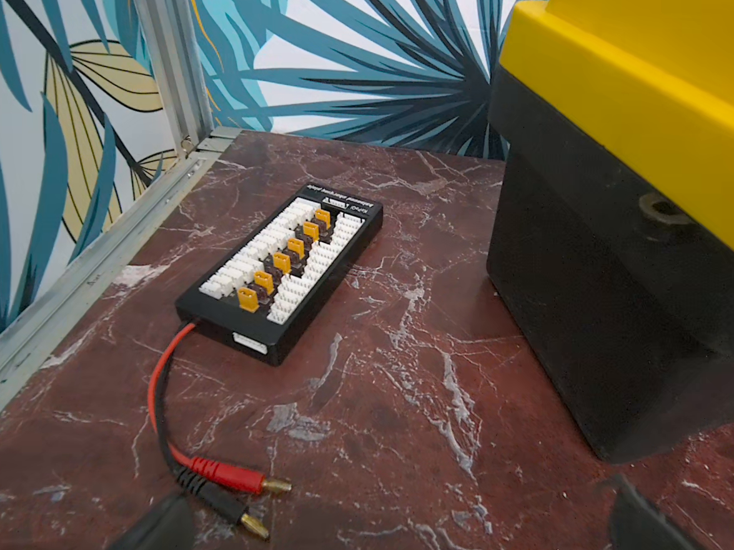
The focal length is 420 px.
> Say how far the point at (x=133, y=104) is from the point at (x=468, y=26). Report lengths in cm.
32.3
> So how much further back is the point at (x=182, y=385) than the point at (x=516, y=142), then, in cm?
3.2
> How far does the point at (x=468, y=26) lie from the point of view of this shot, in cm?
38.3
> From the camera's point of view, is the point at (x=404, y=293) or the point at (x=101, y=22) farther away?
point at (x=101, y=22)
> How far from the camera would you say the point at (x=100, y=17) is, in cm?
36.2
